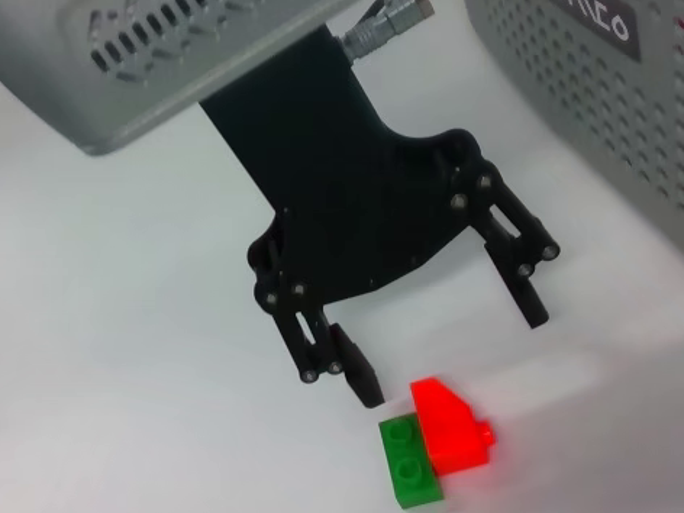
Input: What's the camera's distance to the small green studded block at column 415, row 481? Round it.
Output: That's 31 cm.
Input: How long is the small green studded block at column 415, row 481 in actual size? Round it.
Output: That's around 3 cm.
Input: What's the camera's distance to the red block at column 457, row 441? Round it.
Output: 31 cm, roughly.
